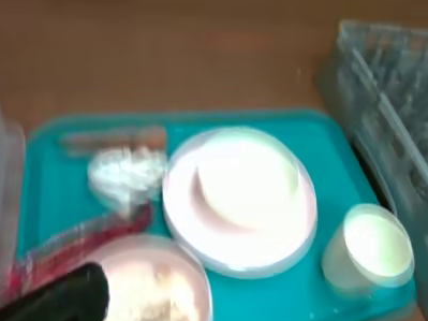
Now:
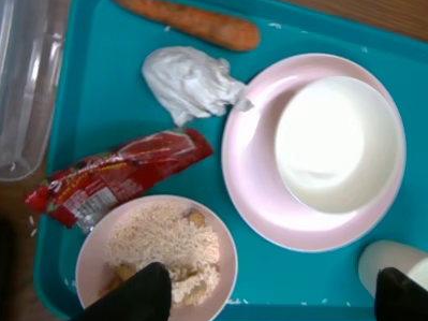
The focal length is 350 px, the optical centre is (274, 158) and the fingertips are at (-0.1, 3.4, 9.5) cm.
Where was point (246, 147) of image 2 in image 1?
[184, 205]
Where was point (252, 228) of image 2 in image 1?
[215, 267]
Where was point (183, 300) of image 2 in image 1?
out of view
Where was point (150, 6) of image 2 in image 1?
[84, 138]
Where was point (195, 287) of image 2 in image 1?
out of view
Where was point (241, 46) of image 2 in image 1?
[155, 143]
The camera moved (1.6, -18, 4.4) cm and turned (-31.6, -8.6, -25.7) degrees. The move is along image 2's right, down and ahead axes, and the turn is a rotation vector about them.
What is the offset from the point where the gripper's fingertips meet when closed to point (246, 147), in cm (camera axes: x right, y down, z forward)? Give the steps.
In image 1: (184, 205)
Lens distortion: small
Corrected for the turn = (184, 205) rotated by (31.6, 8.6, 25.7) degrees = (265, -27)
Disparity in y = -27 - 147 = -174 px
Pixels from centre = -27 - 158 = -185 px
Depth = (focal length * move down - pixels from centre * move ahead) / disparity = (350 * (-18) - (-185) * 4.4) / (-174) = (-6300 - (-814)) / (-174) = -5486 / (-174) = 31.5 cm
Right of the camera = (x - centre x) * depth / focal length = (246 - 274) * 31.5 / 350 = -2.5 cm
Down from the camera = (y - centre y) * depth / focal length = (147 - 158) * 31.5 / 350 = -1.0 cm
From the fingertips = (right, down, depth) - fingertips = (-2.5, -1.0, 31.5) - (-0.1, 3.4, 9.5) = (-2.4, -4.4, 22.0) cm
Between the fingers? no
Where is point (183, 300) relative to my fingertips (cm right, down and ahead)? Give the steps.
In image 1: out of view, so can't triangulate
Depth by eye ~ 29.3 cm
Right of the camera = (x - centre x) * depth / focal length = (183 - 274) * 29.3 / 350 = -7.6 cm
Down from the camera = (y - centre y) * depth / focal length = (300 - 158) * 29.3 / 350 = 11.9 cm
From the fingertips = (right, down, depth) - fingertips = (-7.6, 11.9, 29.3) - (-0.1, 3.4, 9.5) = (-7.5, 8.5, 19.8) cm
Between the fingers? no
